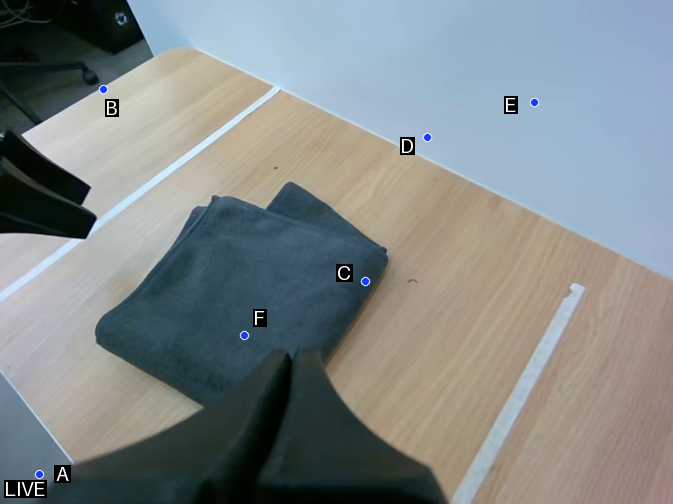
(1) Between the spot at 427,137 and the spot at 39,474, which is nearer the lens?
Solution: The spot at 39,474
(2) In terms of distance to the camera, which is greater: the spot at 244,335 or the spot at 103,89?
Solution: The spot at 103,89
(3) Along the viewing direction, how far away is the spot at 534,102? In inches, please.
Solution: Approximately 13.7 inches
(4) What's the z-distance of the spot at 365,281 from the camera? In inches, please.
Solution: Approximately 14.8 inches
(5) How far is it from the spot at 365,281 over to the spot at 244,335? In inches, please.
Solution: Approximately 4.7 inches
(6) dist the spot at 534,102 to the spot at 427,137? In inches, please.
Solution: Approximately 5.1 inches
